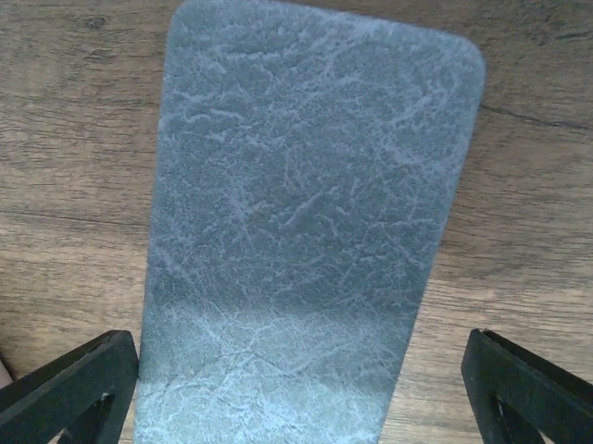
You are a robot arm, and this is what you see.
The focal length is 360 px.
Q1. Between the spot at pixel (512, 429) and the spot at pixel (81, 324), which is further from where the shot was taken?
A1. the spot at pixel (81, 324)

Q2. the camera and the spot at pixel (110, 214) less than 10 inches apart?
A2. yes

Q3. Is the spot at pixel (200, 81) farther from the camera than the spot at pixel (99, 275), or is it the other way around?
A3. the spot at pixel (99, 275)

